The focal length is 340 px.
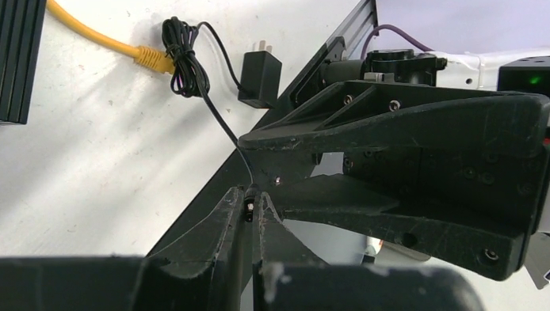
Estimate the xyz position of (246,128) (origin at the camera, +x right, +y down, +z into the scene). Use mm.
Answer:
(-30, -27, 349)

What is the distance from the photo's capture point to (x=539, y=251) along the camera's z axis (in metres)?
0.56

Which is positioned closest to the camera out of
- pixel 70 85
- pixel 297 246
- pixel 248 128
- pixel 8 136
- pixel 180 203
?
pixel 297 246

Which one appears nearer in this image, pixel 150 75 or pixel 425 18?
pixel 150 75

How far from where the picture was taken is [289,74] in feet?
1.38

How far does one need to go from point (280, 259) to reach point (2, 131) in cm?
16.6

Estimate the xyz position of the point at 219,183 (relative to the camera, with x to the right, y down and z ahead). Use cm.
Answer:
(-5.2, 2.7, 31.7)

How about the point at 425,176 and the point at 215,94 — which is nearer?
the point at 425,176

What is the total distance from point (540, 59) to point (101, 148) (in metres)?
0.33

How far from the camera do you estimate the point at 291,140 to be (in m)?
0.16

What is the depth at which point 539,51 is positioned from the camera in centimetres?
62.4

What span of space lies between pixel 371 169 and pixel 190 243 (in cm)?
13.5

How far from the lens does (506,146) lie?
13.5 cm

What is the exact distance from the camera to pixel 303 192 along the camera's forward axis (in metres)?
0.18

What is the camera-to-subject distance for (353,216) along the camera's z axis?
16.3 cm

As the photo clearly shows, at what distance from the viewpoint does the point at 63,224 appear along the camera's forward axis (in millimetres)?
193

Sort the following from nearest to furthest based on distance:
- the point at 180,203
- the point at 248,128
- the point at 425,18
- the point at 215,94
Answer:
1. the point at 180,203
2. the point at 215,94
3. the point at 248,128
4. the point at 425,18

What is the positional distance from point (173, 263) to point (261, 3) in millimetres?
337

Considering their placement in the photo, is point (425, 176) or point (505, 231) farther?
point (425, 176)

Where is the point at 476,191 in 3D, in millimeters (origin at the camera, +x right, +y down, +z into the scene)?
(91, 16, 157)

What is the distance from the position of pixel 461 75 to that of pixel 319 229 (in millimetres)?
296

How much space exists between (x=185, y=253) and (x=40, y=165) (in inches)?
5.87

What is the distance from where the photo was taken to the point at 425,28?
2.267 ft
